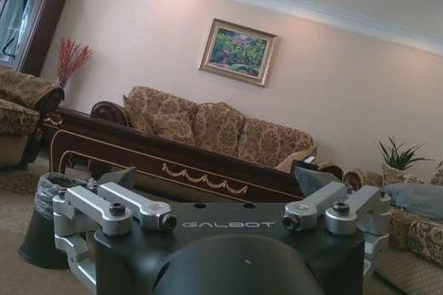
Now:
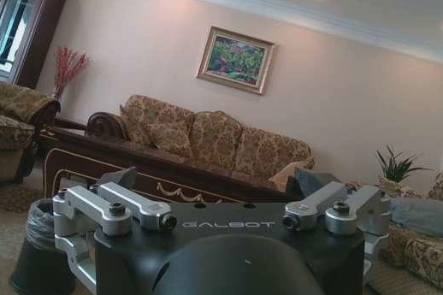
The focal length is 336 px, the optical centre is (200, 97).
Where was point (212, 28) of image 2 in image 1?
[214, 20]
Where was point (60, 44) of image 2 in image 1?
[63, 36]
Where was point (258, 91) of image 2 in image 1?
[260, 82]
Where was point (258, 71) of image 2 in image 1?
[260, 63]
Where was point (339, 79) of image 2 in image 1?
[341, 71]
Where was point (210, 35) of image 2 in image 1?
[213, 27]
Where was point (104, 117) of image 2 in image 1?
[108, 106]
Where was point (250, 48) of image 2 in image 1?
[252, 40]
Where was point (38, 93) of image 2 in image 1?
[42, 81]
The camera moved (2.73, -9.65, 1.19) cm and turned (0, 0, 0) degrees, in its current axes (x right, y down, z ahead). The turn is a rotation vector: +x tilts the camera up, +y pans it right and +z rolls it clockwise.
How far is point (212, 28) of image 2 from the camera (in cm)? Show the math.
Match in image 1: (214, 20)
Lens distortion: small
Without the rotation = (214, 20) rotated by (0, 0, 0) degrees = (214, 20)
Disparity in y = 20 - 28 = -8 px, too small to triangulate
Depth ≈ 396.5 cm
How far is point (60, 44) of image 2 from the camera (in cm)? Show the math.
Match in image 1: (63, 36)
Lens distortion: small
Without the rotation = (63, 36) rotated by (0, 0, 0) degrees = (63, 36)
Disparity in y = 36 - 44 = -8 px, too small to triangulate
Depth ≈ 395.7 cm
